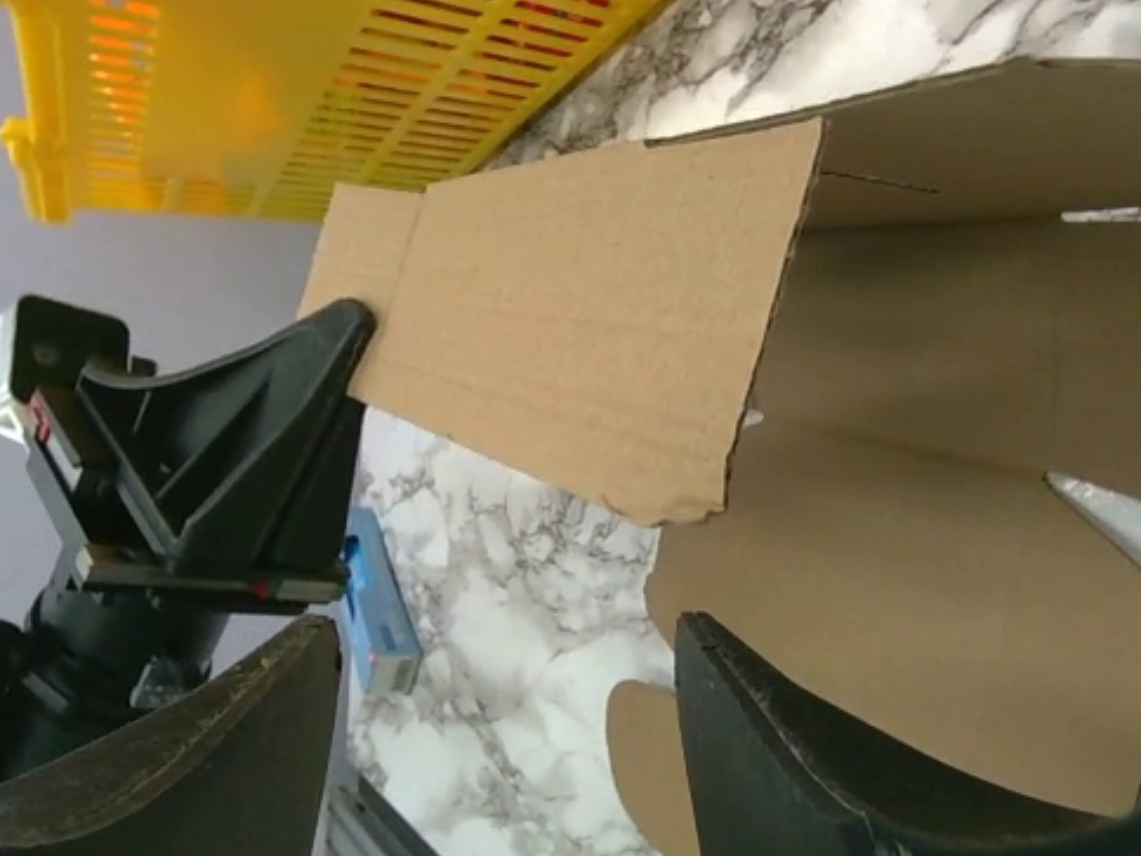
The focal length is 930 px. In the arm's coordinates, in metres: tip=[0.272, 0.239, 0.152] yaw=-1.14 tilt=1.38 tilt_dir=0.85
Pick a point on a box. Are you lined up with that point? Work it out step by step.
Box: pixel (578, 307)
Spot straight below the gripper: (1069, 659)
Gap right in the picture ≈ 0.007 m (measured in the arm's xy plane; from this camera angle, the point appears left of the landing spot)
Gap up in the picture ≈ 0.057 m
Picture right, in the arm's axes = (cos(yaw), sin(yaw)) = (cos(-1.14), sin(-1.14)) = (0.418, -0.909)
Picture up, in the arm's axes = (-sin(yaw), cos(yaw)) = (0.909, 0.418)
Move = gap right · picture right + gap up · picture up = 0.007 · (0.418, -0.909) + 0.057 · (0.909, 0.418) = (0.055, 0.017) m
Goal = tip + move = (0.272, 0.239) + (0.055, 0.017) = (0.327, 0.256) m
Distance to move = √(0.055² + 0.017²) = 0.058 m
Lined up (within 0.02 m)? 0.058 ≥ 0.02, so no
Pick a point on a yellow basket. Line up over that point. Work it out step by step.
Yellow basket: pixel (208, 78)
Spot straight below the gripper: (1069, 659)
Gap right in the picture ≈ -0.237 m
Gap up in the picture ≈ 0.269 m
Picture right, in the arm's axes = (cos(yaw), sin(yaw)) = (cos(-1.14), sin(-1.14)) = (0.418, -0.909)
Picture up, in the arm's axes = (-sin(yaw), cos(yaw)) = (0.909, 0.418)
Move = gap right · picture right + gap up · picture up = -0.237 · (0.418, -0.909) + 0.269 · (0.909, 0.418) = (0.145, 0.328) m
Goal = tip + move = (0.272, 0.239) + (0.145, 0.328) = (0.417, 0.567) m
Distance to move = √(0.145² + 0.328²) = 0.359 m
Lined up before the move (within 0.02 m)? 0.359 ≥ 0.02, so no
